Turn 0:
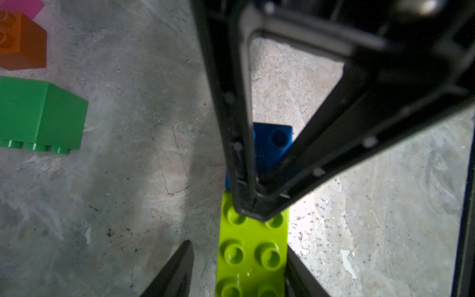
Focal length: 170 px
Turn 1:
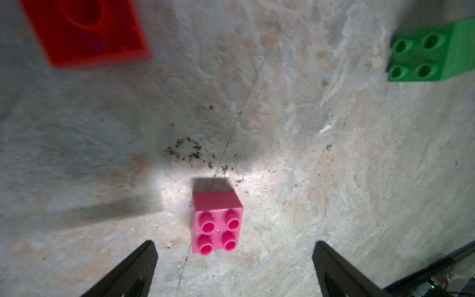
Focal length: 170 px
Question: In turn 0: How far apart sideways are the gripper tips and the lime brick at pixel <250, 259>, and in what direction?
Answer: Right: 7 mm.

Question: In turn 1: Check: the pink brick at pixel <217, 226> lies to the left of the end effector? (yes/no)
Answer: Yes.

